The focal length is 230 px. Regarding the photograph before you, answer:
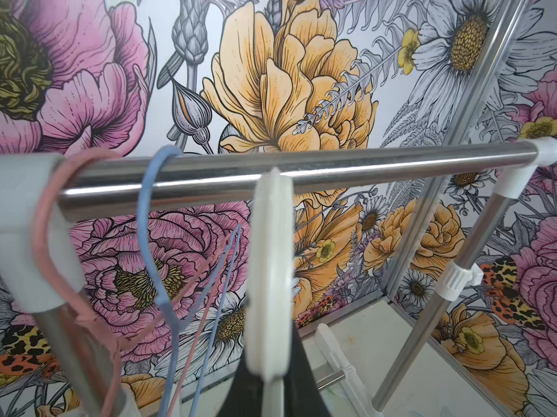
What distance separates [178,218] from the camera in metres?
0.348

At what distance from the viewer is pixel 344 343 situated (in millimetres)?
654

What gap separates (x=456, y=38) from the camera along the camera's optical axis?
466 mm

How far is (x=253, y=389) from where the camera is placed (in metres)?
0.064

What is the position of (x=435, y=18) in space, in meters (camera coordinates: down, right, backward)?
(-0.324, 0.285, -0.419)

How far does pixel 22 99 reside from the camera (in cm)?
21.5

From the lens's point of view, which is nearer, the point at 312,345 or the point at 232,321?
the point at 232,321

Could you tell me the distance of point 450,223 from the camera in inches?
26.14

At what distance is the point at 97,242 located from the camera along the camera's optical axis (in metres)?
0.305

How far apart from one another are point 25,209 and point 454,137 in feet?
2.503

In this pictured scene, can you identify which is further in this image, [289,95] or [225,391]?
[225,391]

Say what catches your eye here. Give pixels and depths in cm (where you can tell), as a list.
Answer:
- rail (382,162): 14.5 cm
- pink wire hanger (43,231)
- blue wire hanger (145,224)
- white hanger (269,274)

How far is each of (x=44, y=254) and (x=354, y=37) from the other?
436mm

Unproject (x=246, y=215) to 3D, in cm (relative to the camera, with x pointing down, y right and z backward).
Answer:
(1.1, -5.6, -41.1)

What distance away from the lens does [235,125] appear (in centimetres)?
33.0

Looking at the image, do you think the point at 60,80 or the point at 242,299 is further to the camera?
the point at 242,299

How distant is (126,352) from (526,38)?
954 millimetres

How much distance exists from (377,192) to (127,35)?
54.5cm
